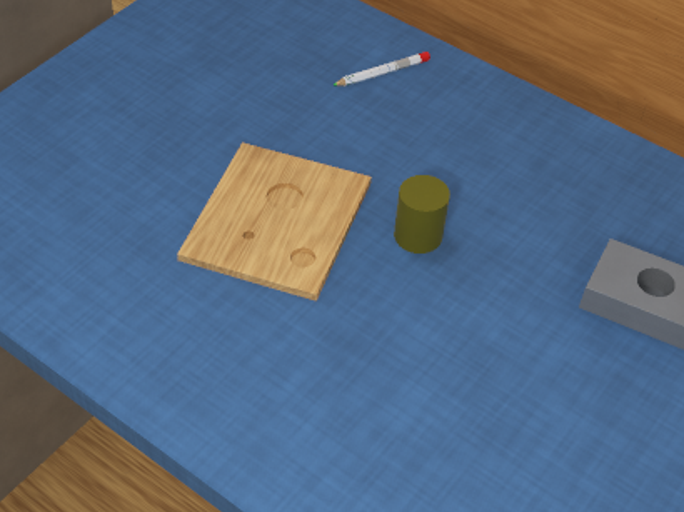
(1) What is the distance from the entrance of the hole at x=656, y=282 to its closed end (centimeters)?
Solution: 2.1 cm
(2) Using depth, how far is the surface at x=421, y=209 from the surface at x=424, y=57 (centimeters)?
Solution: 23.8 cm
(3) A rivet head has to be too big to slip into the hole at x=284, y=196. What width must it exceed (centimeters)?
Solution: 3.0 cm
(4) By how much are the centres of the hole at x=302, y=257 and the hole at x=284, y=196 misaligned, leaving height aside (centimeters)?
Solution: 6.8 cm
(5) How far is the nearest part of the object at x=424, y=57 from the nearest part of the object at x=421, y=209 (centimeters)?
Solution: 16.8 cm
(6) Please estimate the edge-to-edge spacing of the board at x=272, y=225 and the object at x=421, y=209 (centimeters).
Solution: 3.4 cm
